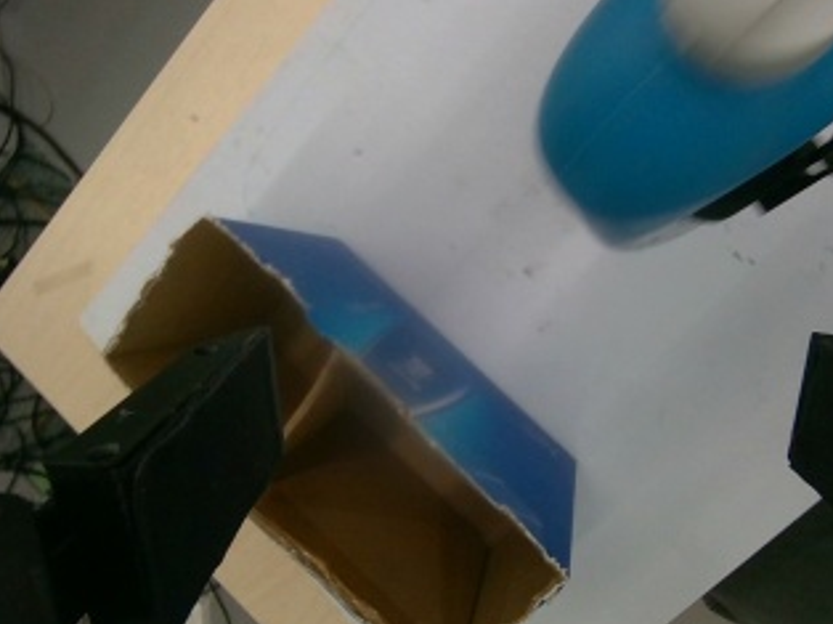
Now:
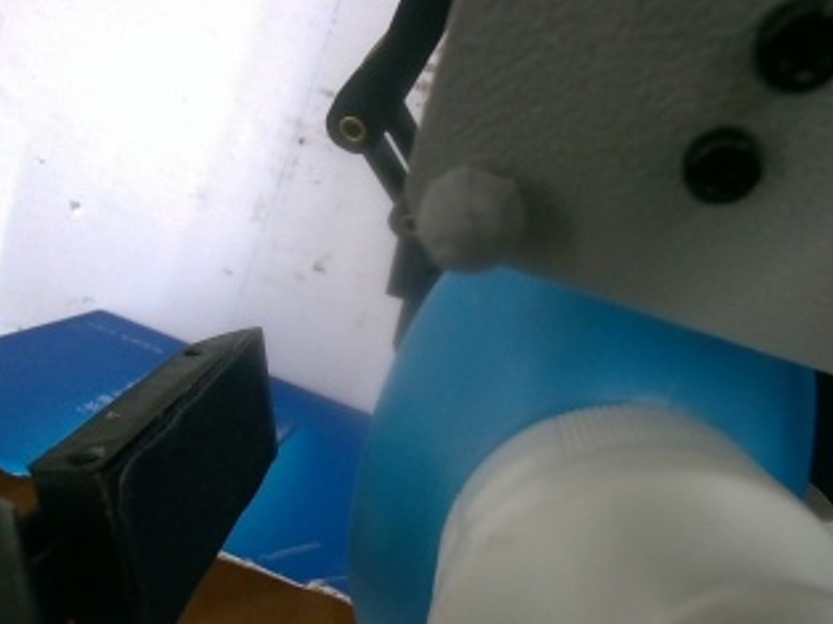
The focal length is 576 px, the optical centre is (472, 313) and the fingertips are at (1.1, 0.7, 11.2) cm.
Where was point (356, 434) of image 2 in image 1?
[514, 421]
